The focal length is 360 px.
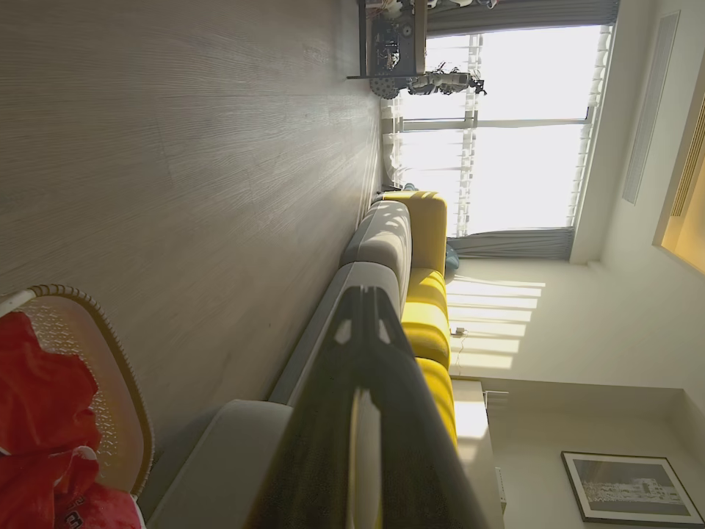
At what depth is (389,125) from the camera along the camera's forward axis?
12.136 feet

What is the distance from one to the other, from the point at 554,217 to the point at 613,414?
2.222m

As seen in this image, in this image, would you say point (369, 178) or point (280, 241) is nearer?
point (280, 241)

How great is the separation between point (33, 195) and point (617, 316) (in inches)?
151.57

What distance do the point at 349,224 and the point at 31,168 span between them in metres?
1.917

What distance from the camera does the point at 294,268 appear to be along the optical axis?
139.8cm

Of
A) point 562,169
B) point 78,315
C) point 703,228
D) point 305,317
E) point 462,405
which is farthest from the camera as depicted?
point 562,169

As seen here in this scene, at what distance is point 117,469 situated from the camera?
45.8cm

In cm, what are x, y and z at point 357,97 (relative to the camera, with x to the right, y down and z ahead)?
(3.0, -118.1, 248.9)

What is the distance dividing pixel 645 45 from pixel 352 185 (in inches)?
127.30

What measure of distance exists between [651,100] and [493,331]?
2699 millimetres

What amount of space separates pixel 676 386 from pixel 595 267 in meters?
1.871

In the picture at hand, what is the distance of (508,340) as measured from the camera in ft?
8.988

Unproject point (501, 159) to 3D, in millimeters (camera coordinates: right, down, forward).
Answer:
(1607, -1137, 3756)

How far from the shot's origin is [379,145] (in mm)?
3541

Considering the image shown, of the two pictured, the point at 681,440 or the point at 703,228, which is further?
the point at 703,228

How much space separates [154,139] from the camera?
0.669 m

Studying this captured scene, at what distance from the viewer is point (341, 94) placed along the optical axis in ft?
6.647

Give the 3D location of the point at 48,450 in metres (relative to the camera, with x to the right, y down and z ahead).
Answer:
(-0.310, 0.190, 0.373)

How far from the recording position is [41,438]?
370 millimetres

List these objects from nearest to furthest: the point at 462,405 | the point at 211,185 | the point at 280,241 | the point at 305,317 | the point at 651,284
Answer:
the point at 211,185 → the point at 280,241 → the point at 305,317 → the point at 462,405 → the point at 651,284

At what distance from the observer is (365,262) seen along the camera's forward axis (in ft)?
6.310

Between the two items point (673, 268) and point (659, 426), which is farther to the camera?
point (673, 268)
